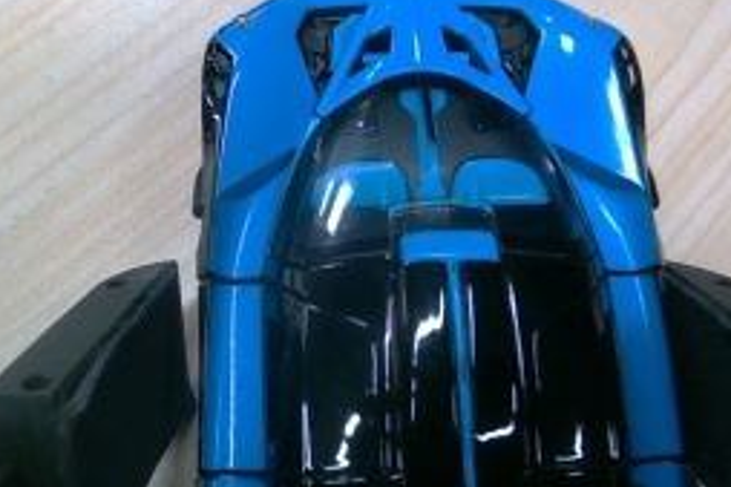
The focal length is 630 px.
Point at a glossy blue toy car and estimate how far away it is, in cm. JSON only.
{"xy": [441, 453], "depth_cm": 6.7}
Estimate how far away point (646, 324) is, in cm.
7.7
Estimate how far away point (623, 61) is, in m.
0.087
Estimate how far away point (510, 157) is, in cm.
8.2
